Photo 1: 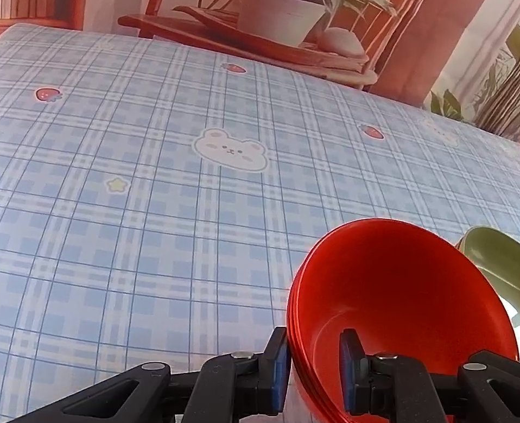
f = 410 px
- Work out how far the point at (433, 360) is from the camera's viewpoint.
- Looks like 18.0 cm.
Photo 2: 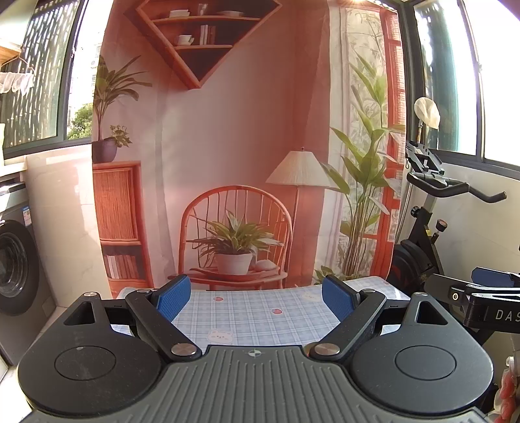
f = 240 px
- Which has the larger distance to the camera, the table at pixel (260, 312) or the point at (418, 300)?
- The table at pixel (260, 312) lies farther out.
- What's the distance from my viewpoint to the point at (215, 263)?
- Roughly 85.6 cm from the viewpoint.
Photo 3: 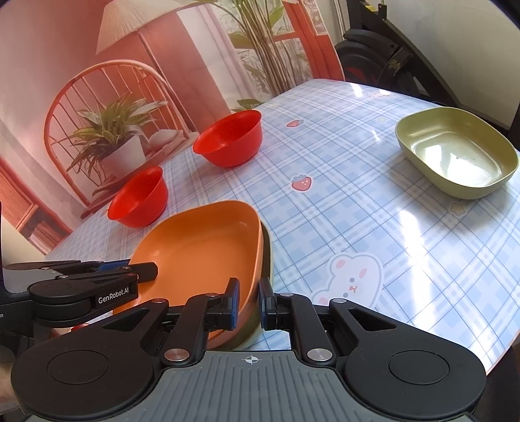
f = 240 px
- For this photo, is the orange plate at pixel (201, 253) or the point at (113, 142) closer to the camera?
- The nearer one is the orange plate at pixel (201, 253).
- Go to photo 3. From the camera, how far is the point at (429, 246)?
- About 16.6 cm.
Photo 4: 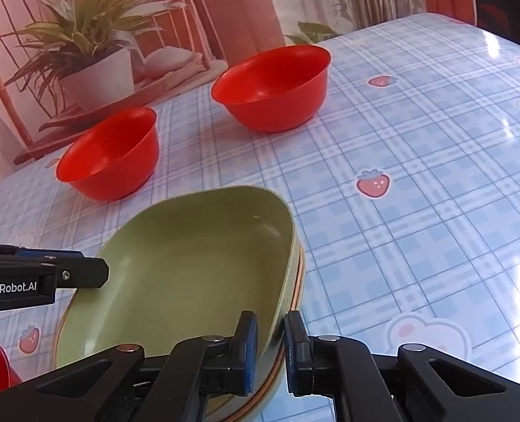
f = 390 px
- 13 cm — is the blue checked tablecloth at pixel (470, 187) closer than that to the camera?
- No
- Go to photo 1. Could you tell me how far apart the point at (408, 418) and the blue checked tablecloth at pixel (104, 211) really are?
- Roughly 23.4 cm in a straight line.
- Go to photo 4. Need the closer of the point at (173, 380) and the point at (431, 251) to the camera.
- The point at (173, 380) sits closer.
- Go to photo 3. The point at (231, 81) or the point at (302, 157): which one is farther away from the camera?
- That would be the point at (231, 81).
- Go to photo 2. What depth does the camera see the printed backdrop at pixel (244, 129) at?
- Roughly 72.8 cm from the viewpoint.
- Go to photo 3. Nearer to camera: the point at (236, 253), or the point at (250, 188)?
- Looks like the point at (236, 253).
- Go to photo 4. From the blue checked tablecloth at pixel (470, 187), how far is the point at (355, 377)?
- I get 21.8 cm.
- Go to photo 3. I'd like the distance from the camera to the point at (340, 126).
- I'd estimate 32.9 cm.
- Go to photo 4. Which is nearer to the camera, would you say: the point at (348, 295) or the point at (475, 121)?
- The point at (348, 295) is in front.
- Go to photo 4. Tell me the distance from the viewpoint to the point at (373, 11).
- Roughly 64.6 cm.
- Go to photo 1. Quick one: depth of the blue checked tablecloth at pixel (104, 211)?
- 25.6 cm, roughly.
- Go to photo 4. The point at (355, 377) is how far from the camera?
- 7.3 cm, roughly.
